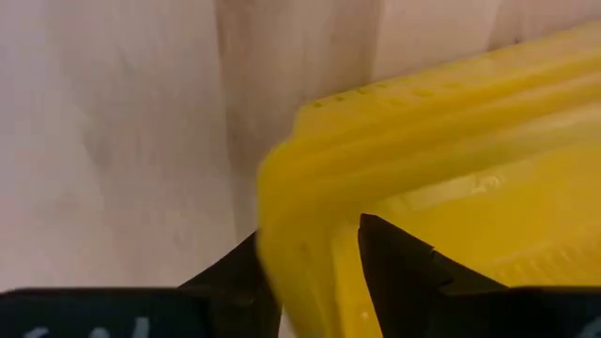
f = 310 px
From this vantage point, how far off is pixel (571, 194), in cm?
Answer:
Estimated at 14.0 cm.
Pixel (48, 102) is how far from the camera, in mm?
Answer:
I'd say 91 mm.
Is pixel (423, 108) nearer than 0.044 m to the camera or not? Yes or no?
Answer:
no
